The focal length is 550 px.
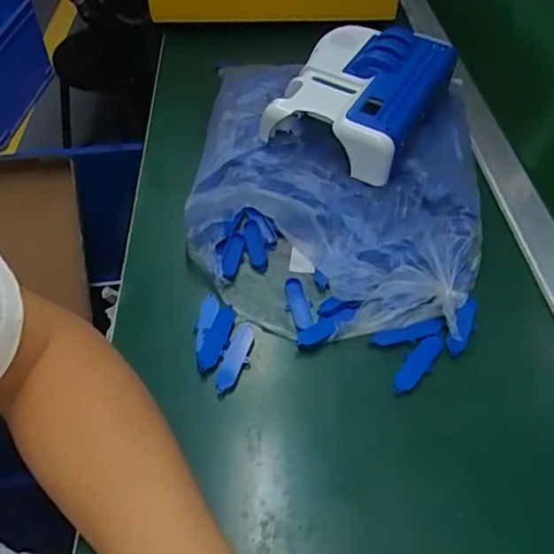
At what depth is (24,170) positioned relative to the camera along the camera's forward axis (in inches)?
34.70

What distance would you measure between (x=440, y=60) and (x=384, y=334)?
0.846 feet

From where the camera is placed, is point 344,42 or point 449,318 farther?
point 344,42

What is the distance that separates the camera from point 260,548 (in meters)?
0.317

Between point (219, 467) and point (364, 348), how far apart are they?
0.446 feet

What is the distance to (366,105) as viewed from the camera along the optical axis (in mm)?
477

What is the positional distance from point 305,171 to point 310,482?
0.274 m

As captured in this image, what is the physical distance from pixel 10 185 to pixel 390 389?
2.464ft

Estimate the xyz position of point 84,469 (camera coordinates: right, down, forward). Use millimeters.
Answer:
(-101, 101, 287)

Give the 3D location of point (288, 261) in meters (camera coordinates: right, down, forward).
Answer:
(0.010, -0.013, 0.474)

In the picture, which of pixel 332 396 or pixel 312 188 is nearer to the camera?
pixel 332 396

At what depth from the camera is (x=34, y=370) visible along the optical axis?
31.5 cm

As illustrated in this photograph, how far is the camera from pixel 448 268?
0.437 m

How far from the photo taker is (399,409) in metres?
0.369

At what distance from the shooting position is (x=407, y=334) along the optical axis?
0.406 m

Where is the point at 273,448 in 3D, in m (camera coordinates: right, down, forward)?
(-0.003, 0.112, 0.356)

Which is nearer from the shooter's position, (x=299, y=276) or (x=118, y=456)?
(x=118, y=456)

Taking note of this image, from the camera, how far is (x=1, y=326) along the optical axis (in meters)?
0.297

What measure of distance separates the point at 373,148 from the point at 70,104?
1259 millimetres

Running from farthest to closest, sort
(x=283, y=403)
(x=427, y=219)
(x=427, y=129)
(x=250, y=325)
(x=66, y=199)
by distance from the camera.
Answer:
(x=66, y=199) > (x=427, y=129) > (x=427, y=219) > (x=250, y=325) > (x=283, y=403)

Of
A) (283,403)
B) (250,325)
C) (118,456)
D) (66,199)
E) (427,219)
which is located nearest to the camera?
(118,456)

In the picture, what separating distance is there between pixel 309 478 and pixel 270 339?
11.3 cm

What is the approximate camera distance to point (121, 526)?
0.907 ft
